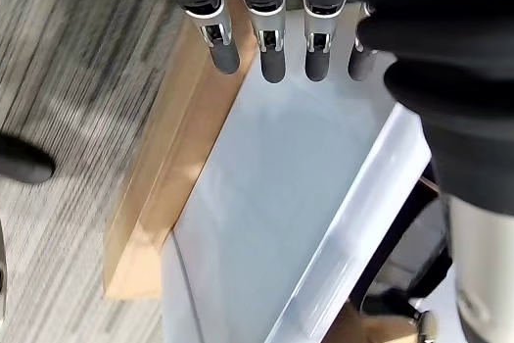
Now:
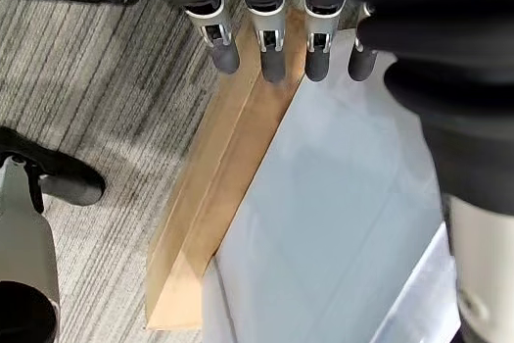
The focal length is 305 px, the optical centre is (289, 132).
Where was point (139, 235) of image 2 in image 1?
[95, 213]
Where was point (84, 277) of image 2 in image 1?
[38, 256]
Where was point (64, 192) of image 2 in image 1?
[10, 171]
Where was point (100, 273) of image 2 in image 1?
[55, 251]
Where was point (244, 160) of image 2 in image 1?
[197, 136]
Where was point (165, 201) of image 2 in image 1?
[121, 180]
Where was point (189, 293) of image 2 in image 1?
[148, 262]
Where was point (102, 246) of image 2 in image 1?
[56, 224]
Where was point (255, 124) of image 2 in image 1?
[206, 103]
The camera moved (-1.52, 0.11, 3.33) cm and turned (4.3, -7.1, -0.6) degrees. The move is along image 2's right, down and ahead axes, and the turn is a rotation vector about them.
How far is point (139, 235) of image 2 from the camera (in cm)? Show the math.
Same point in image 1: (95, 213)
Lens distortion: small
With the camera's turn undone = (95, 213) rotated by (-4.3, 7.1, 0.6) degrees = (140, 230)
Disparity in y = 230 − 235 = -5 px, too small to triangulate
Depth by eye ≈ 61.5 cm
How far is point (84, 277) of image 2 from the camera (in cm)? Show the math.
Same point in image 1: (38, 256)
Lens distortion: small
With the camera's turn undone = (38, 256) rotated by (-4.3, 7.1, 0.6) degrees = (88, 269)
Disparity in y = 269 − 277 = -8 px, too small to triangulate
Depth by eye ≈ 61.3 cm
